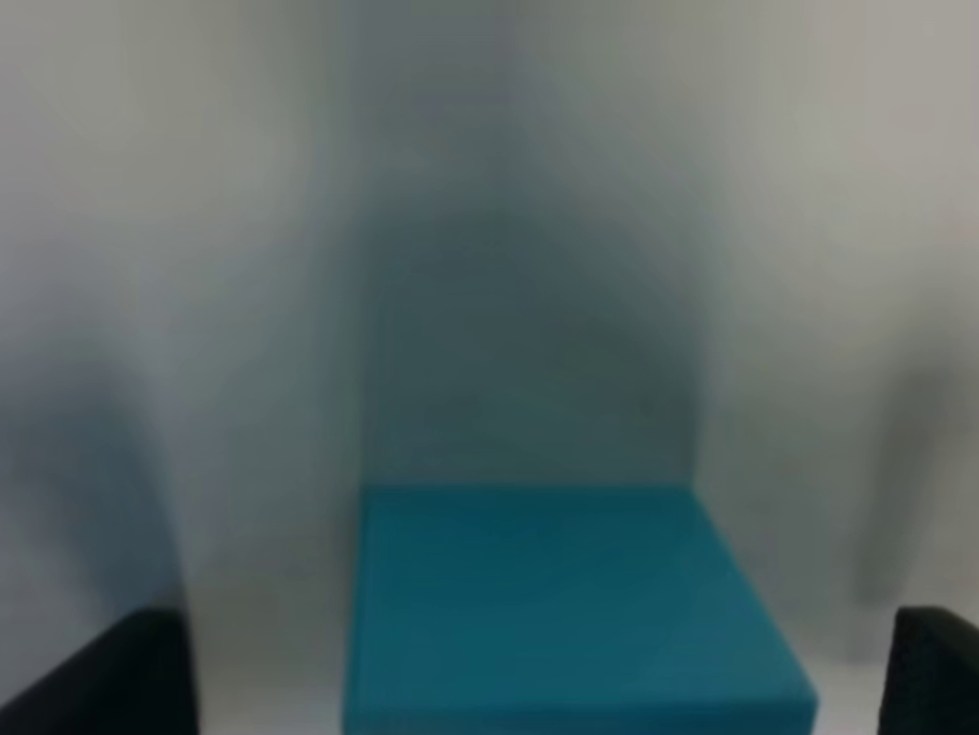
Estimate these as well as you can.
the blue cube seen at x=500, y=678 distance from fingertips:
0.033 m
